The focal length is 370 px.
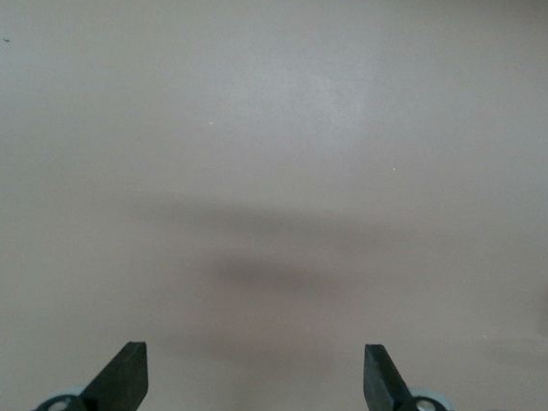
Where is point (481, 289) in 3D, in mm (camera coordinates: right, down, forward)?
(323, 131, 563)

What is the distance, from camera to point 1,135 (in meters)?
0.559

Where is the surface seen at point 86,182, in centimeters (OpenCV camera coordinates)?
(-28.5, -3.5, 56.4)

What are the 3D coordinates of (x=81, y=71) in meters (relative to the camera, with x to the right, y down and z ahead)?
(-0.278, -0.194, 0.538)

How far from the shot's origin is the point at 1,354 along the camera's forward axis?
24.32 inches

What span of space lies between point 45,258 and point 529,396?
814mm

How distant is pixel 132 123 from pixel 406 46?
0.406 m

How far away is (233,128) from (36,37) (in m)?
0.307

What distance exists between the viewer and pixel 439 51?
1.675 feet

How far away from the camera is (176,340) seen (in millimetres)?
600

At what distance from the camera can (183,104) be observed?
0.539 metres

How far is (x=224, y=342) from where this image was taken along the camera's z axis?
0.597 metres

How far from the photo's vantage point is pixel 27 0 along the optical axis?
52.6 cm

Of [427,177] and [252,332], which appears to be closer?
[427,177]

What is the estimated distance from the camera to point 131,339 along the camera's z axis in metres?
0.603

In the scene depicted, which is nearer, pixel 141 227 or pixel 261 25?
pixel 261 25

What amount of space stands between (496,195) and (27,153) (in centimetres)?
70.6

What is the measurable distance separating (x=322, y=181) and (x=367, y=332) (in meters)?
0.252

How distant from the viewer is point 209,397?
0.614 meters

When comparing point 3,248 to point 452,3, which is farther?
point 3,248

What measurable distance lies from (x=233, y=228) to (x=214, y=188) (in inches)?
2.64
